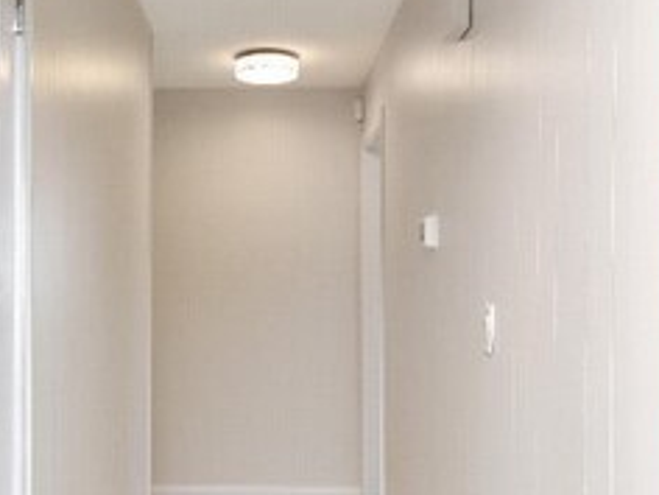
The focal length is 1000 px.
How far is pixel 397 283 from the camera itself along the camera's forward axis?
423cm

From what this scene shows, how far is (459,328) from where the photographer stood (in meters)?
2.81

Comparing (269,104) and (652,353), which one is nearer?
(652,353)

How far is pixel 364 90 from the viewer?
18.2ft

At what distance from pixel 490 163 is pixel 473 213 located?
22cm

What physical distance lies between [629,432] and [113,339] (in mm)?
2231

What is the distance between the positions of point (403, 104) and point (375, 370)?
169 cm

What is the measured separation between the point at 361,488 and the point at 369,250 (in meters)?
1.34

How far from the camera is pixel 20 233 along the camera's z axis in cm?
211

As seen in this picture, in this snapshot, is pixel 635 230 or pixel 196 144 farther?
pixel 196 144

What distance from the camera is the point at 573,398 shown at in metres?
1.74

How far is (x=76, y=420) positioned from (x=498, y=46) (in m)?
1.48

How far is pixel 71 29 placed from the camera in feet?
8.79

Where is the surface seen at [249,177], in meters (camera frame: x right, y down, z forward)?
(-0.46, -0.39, 5.67)

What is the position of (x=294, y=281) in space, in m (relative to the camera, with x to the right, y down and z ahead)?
(-0.21, 0.20, 5.68)

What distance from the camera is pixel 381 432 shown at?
502cm

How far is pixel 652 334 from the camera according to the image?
1374mm

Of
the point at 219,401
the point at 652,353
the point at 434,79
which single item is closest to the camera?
the point at 652,353

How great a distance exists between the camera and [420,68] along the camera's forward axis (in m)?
3.58

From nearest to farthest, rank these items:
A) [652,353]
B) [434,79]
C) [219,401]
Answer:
[652,353] < [434,79] < [219,401]

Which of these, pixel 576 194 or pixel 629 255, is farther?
pixel 576 194

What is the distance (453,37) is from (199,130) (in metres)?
3.06

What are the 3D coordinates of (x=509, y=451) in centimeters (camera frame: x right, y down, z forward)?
(39, 45, 220)
